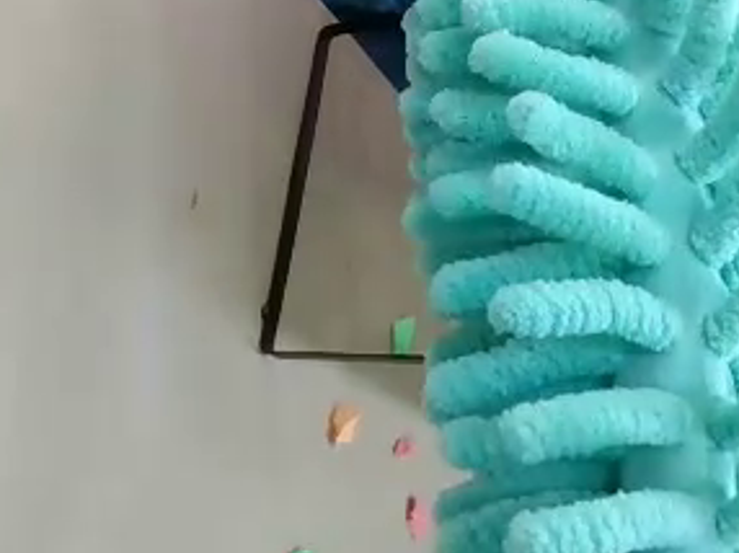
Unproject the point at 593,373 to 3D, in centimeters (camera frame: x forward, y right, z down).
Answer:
(11.1, 2.7, 1.1)

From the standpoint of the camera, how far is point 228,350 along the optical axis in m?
0.574

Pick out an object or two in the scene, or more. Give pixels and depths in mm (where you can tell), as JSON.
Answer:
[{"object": "duster", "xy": [634, 259], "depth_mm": 111}, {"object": "shelf", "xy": [326, 184]}]

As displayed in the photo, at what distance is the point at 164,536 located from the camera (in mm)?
548

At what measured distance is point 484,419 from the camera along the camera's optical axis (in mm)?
112

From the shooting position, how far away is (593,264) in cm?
11.3

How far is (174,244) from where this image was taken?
55.8cm

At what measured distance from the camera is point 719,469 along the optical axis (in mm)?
102

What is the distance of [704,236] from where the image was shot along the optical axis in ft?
0.365

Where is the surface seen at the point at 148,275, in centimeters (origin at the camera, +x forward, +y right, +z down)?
(55.7, -13.4, -0.2)

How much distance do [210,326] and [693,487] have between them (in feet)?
1.596

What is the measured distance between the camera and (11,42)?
451 mm
